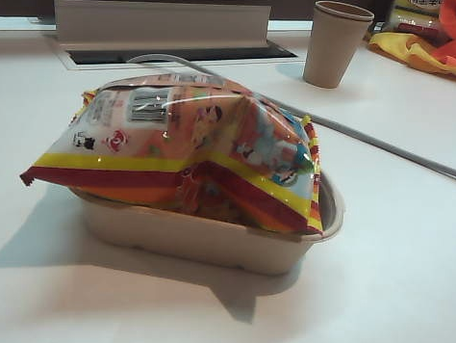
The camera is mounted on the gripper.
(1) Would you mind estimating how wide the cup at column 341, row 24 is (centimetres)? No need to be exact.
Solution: 6 centimetres
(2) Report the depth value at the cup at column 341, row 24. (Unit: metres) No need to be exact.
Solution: 0.57 metres
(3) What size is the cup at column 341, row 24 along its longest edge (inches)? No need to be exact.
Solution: 4 inches
